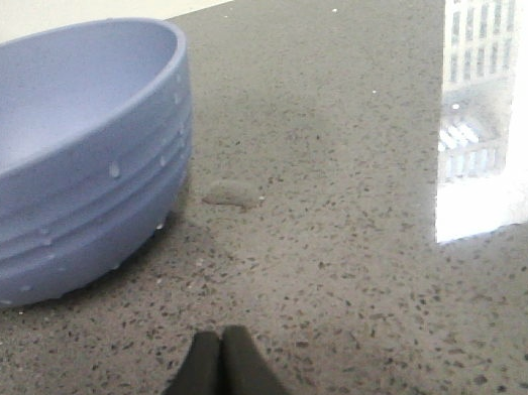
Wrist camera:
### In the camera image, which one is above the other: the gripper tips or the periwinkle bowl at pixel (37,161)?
In the camera image, the periwinkle bowl at pixel (37,161) is above the gripper tips.

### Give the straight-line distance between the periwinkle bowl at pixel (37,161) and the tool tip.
The gap is 0.069 metres.

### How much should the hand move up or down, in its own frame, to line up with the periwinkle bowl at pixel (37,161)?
The gripper should go 0.044 metres up.

